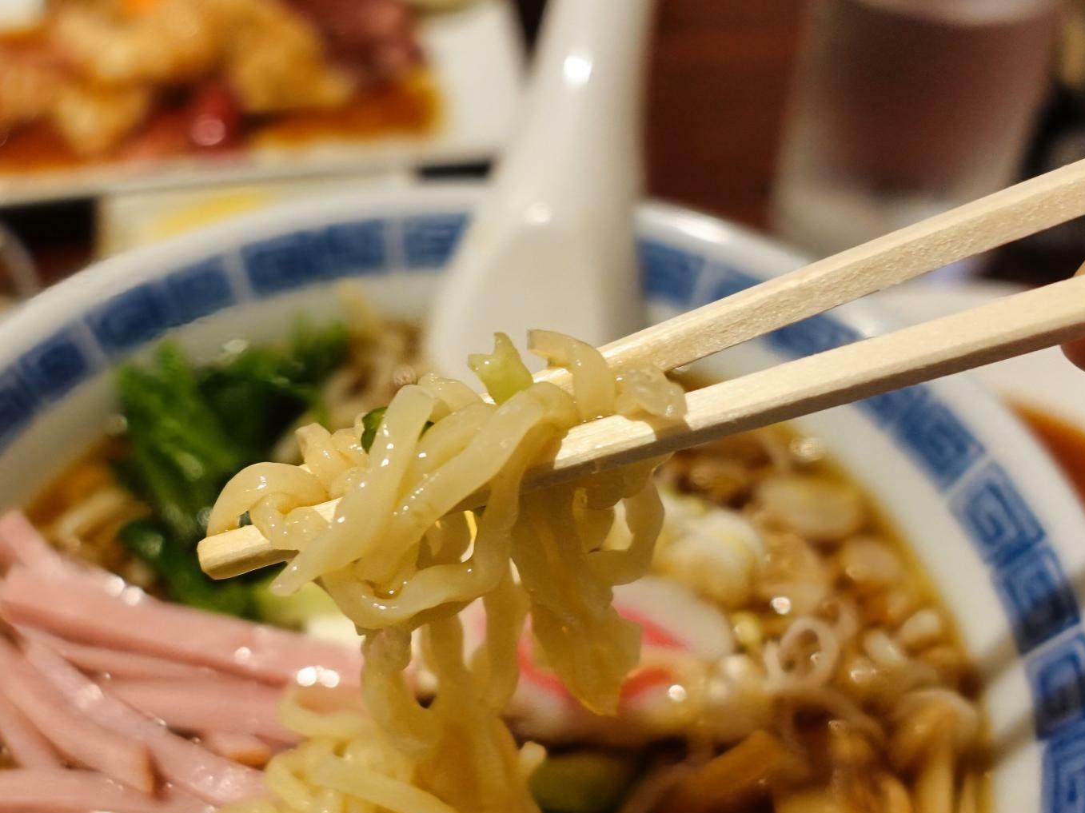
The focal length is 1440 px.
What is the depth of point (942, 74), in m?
0.278
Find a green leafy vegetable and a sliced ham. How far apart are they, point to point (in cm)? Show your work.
Green leafy vegetable: at (211, 447), depth ≈ 21.5 cm
Sliced ham: at (171, 631), depth ≈ 19.9 cm
Difference across the image ≈ 2.6 cm
Depth difference = 21.5 - 19.9 = 1.6 cm
Straight-line distance = sqrt(difference across the image^2 + depth difference^2) = sqrt(2.6^2 + 1.6^2) = 3.1 cm
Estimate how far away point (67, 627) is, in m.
0.198
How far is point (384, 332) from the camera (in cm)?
23.4
